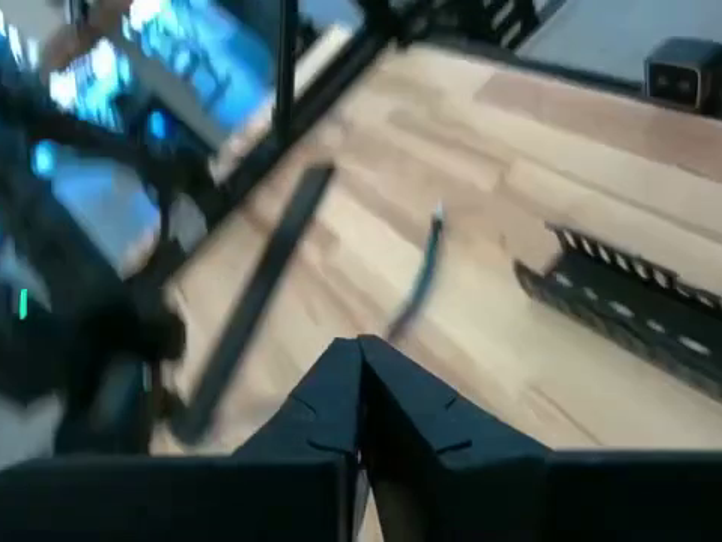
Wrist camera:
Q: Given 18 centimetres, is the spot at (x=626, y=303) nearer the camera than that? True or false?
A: False
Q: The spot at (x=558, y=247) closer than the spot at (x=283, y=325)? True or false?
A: True
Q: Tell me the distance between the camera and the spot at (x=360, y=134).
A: Looks like 66.0 centimetres.
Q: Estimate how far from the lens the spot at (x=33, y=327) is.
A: It's roughly 25.1 centimetres from the lens.
